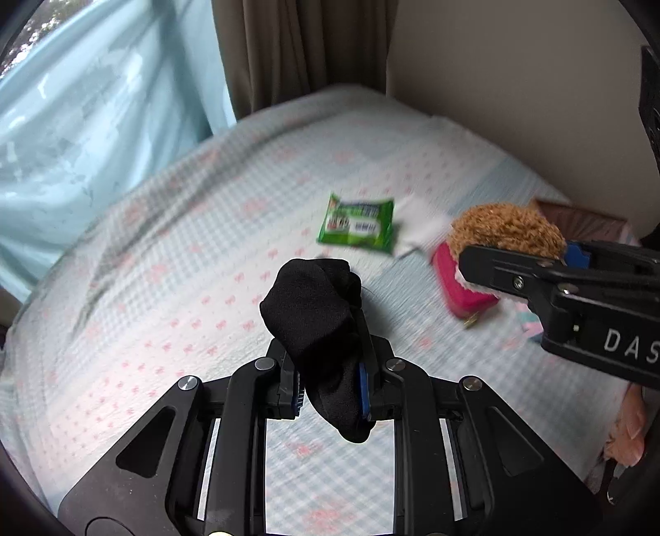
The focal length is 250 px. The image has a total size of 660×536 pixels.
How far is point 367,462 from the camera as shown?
221 millimetres

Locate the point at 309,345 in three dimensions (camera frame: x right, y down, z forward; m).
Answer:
(-0.007, 0.032, 0.088)

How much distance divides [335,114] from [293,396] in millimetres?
715

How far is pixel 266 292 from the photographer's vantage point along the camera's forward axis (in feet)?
1.191

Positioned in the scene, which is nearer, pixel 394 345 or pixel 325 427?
pixel 325 427

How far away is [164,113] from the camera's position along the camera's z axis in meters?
0.602

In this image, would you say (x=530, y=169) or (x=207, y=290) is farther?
(x=530, y=169)

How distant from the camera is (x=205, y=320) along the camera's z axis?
1.112 ft

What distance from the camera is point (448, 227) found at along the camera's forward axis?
1.322 feet

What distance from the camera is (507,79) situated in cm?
42.0

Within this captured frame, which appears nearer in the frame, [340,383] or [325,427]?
[340,383]

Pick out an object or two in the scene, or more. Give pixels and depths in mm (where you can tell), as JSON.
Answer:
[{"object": "checked bedspread", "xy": [185, 268], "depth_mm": 393}, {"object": "black sock", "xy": [318, 313], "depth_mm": 98}, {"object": "plush toy", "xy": [507, 226]}]

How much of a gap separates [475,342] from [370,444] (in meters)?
0.196

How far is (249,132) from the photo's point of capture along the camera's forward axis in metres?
0.551

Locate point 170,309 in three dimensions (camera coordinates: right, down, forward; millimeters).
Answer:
(-259, 83, 349)

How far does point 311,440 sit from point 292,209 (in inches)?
14.63

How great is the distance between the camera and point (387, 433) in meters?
0.240

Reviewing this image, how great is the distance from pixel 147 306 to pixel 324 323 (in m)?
0.409
